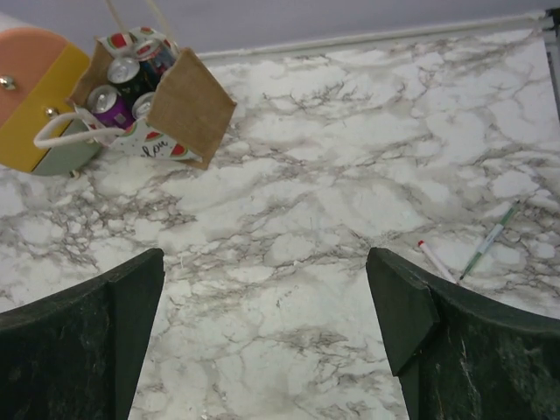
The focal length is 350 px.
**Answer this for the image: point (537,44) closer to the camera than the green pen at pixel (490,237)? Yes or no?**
No

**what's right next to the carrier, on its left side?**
An orange and yellow object with a rounded top and a pale handle is next to it.

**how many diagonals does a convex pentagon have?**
A convex pentagon has five diagonals.

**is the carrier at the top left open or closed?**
It's open at the top.

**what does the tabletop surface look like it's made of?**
white marble with grey veins

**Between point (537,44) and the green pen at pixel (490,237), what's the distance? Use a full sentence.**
Taking depth into account, point (537,44) and the green pen at pixel (490,237) are 33.1 centimetres apart.

